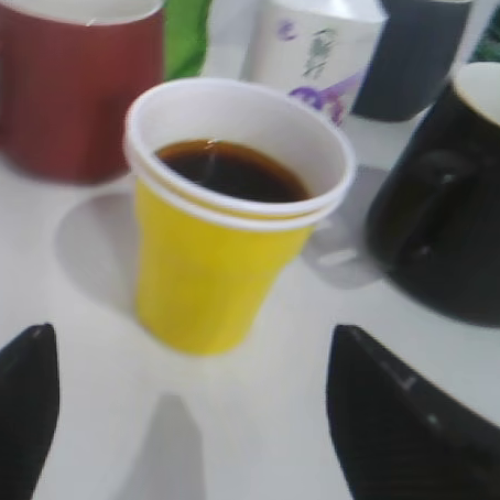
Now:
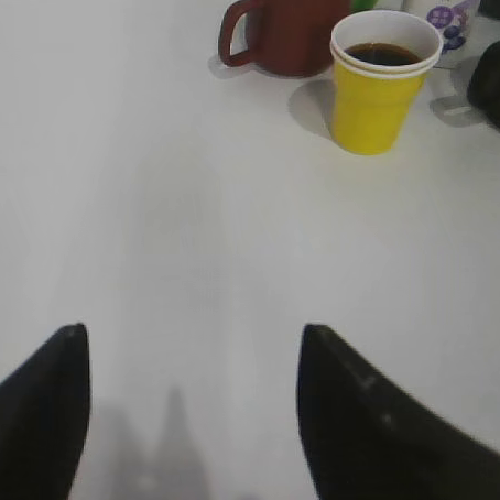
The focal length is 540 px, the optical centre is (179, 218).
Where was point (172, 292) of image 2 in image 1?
out of view
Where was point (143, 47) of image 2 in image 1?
out of view
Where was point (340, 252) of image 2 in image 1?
out of view
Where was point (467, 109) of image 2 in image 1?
[350, 255]
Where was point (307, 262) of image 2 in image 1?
out of view
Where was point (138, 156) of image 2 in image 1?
out of view
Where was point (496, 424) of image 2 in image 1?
out of view
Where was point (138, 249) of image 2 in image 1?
out of view
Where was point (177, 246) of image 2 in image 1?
out of view
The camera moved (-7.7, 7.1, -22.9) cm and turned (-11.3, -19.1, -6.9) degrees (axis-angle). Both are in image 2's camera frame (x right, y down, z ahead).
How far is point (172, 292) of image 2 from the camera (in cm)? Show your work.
Match in image 1: out of view, so can't triangulate
Estimated depth ≈ 33.8 cm
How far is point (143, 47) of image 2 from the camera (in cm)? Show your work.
Match in image 1: out of view, so can't triangulate
Estimated depth ≈ 52.7 cm
